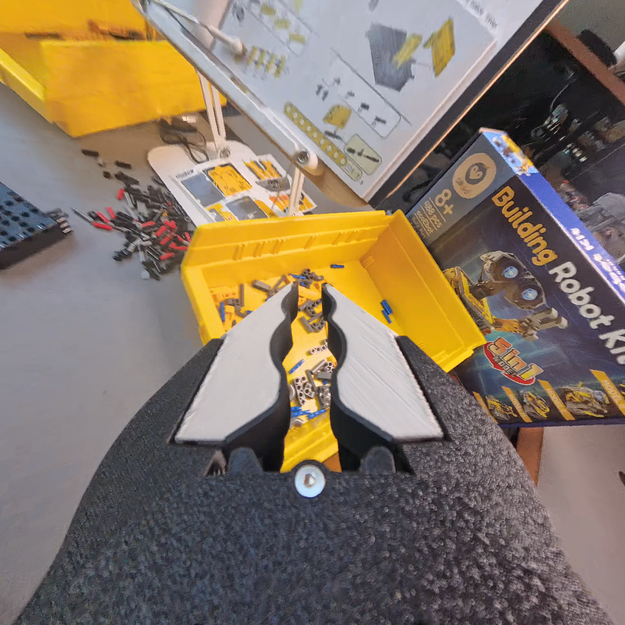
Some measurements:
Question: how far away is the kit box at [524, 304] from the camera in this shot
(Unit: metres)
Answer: Roughly 0.287 m

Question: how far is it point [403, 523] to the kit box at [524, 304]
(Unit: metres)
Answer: Roughly 0.327 m

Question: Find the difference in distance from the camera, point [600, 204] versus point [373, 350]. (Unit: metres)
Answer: Roughly 1.002 m

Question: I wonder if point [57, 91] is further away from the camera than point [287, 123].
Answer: Yes

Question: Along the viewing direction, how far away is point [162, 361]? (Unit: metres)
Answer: Roughly 0.261 m

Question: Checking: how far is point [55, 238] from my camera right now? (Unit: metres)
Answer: Roughly 0.263 m

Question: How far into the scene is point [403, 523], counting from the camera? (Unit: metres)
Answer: Roughly 0.046 m

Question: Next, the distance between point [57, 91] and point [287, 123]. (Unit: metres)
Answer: Roughly 0.257 m

